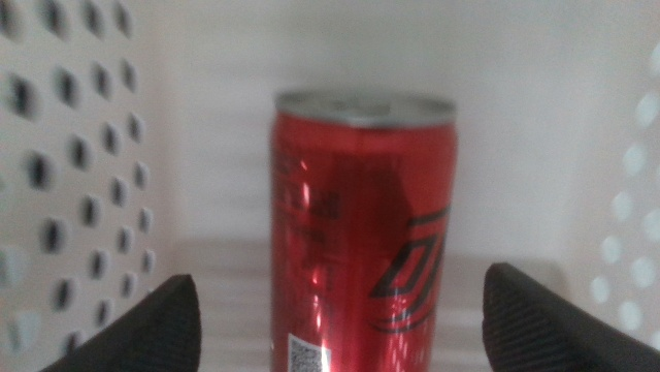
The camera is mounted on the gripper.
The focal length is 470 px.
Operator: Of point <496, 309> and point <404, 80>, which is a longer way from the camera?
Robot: point <404, 80>
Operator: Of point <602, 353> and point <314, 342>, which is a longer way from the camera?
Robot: point <314, 342>
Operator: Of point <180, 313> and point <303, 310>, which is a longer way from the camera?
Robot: point <303, 310>
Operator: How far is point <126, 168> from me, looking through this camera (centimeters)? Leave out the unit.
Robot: 15.0
